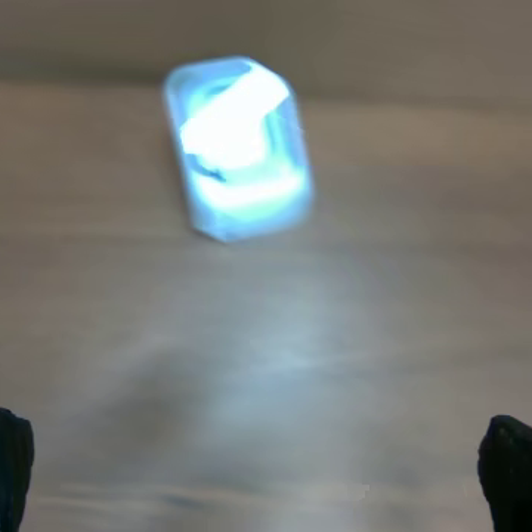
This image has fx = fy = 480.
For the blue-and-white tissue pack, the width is 103 mm.
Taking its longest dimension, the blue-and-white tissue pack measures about 151 mm.
